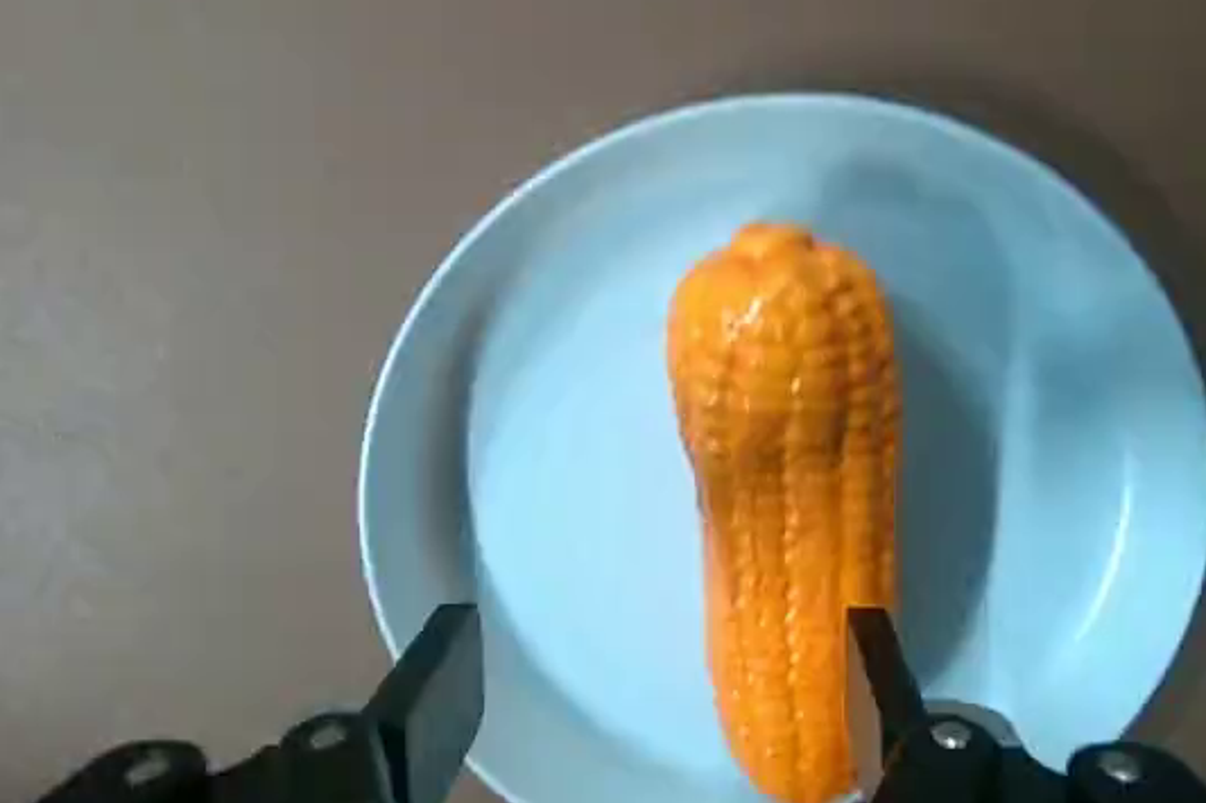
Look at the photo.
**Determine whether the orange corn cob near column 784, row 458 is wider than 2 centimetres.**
yes

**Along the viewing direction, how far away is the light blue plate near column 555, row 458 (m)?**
The depth is 0.20 metres.

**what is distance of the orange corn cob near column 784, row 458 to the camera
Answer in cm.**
Maybe 16 centimetres.

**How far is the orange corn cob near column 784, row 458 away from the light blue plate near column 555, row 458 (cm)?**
About 7 centimetres apart.

